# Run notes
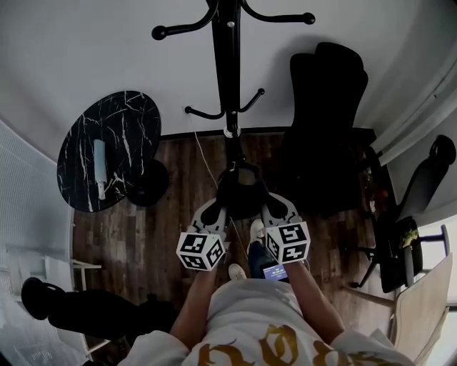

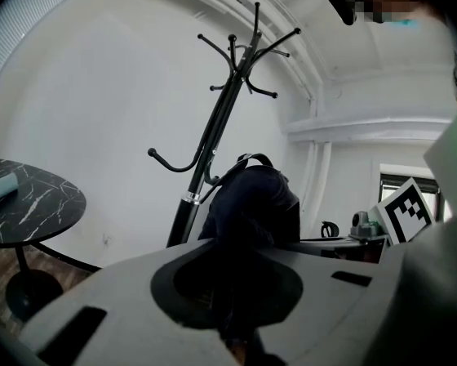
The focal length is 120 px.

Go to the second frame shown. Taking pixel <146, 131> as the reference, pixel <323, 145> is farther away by 0.652m.
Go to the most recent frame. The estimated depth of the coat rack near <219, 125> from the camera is 0.289m.
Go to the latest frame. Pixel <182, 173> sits 0.874m from the camera.
